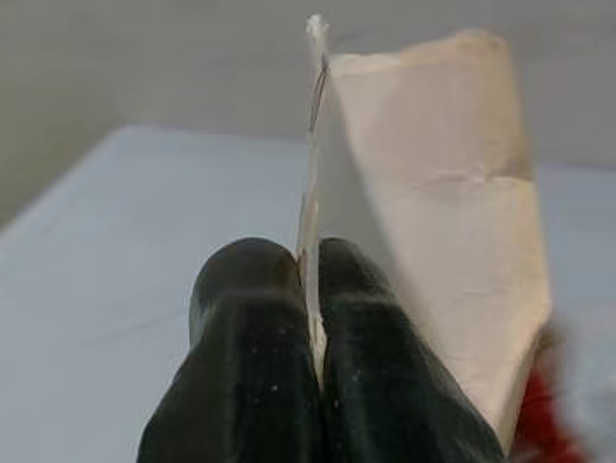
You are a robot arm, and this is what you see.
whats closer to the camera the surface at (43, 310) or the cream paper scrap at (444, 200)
cream paper scrap at (444, 200)
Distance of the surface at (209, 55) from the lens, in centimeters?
79.0
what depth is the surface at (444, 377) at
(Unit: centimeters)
6.8
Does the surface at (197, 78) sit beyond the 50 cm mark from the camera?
Yep
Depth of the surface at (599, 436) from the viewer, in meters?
0.299
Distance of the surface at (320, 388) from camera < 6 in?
Yep
